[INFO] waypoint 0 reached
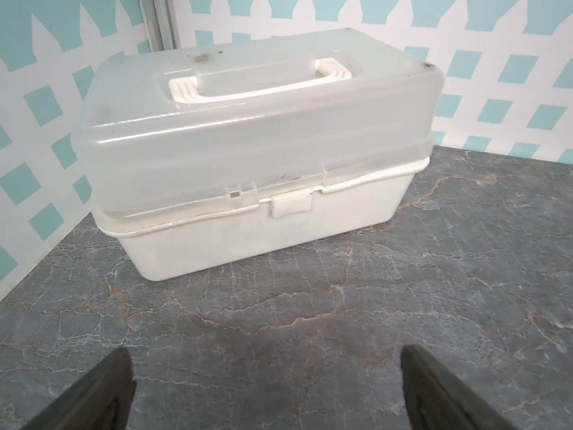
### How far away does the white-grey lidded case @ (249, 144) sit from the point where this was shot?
0.168 m.

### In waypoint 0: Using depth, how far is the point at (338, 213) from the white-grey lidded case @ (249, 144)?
0.104 m.

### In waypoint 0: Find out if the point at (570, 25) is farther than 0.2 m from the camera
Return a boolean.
True

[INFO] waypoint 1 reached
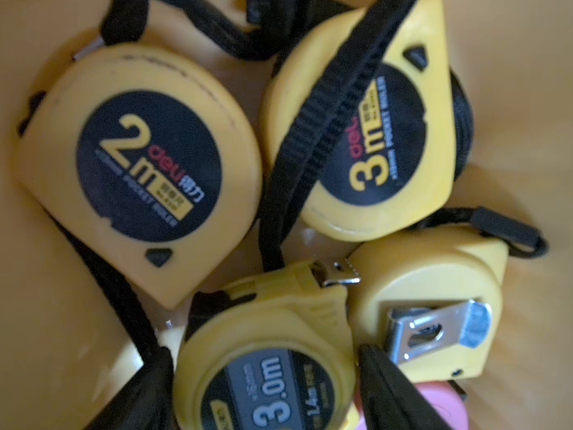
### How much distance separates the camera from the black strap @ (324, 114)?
0.069 m.

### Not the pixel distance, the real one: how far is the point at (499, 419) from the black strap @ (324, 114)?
0.140 m.

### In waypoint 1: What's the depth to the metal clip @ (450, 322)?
0.098 m.

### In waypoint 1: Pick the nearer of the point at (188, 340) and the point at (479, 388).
The point at (188, 340).

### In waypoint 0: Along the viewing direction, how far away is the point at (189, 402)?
0.165 m.

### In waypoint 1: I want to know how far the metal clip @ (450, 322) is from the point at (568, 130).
0.062 m.

